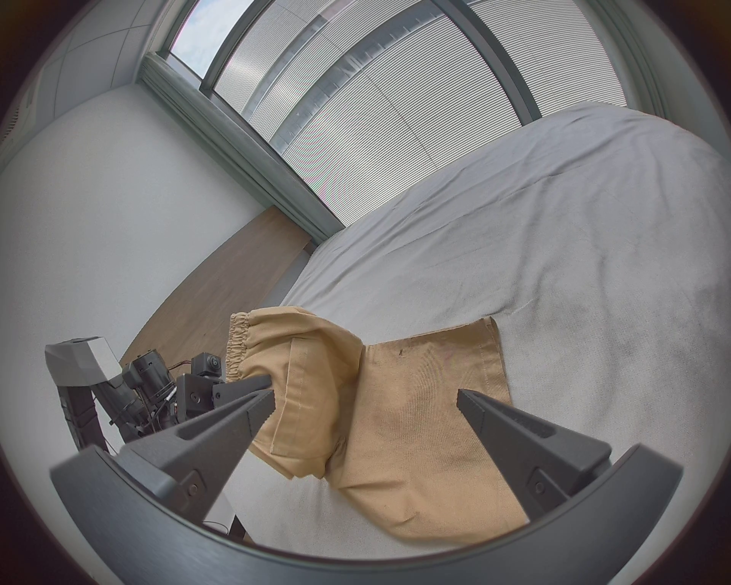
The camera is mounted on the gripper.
What is the depth value of pixel (263, 126)?
A: 217 cm
B: 101 cm
B

What is the depth value of pixel (517, 162)?
A: 15 cm
B: 25 cm
C: 74 cm
D: 43 cm
D

What is the depth value of pixel (332, 179)?
A: 66 cm
B: 120 cm
B

What is the depth value of pixel (444, 159)?
A: 96 cm
B: 48 cm
A

